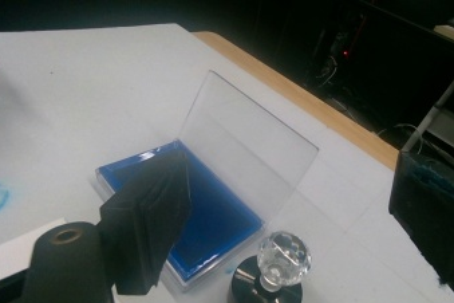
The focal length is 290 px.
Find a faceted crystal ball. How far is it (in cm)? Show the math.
Location: (284, 256)
Opposite edges: (280, 233), (287, 285)
Size in the image = √((287 - 280)² + (285 - 233)²) = 52 px
Actual size ≈ 3.0 cm
Distance = focal length · actual size / size in the image = 290 · 3.0 / 52 = 16.7 cm
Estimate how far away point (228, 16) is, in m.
1.410
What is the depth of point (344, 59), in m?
1.990
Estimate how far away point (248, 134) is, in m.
0.275
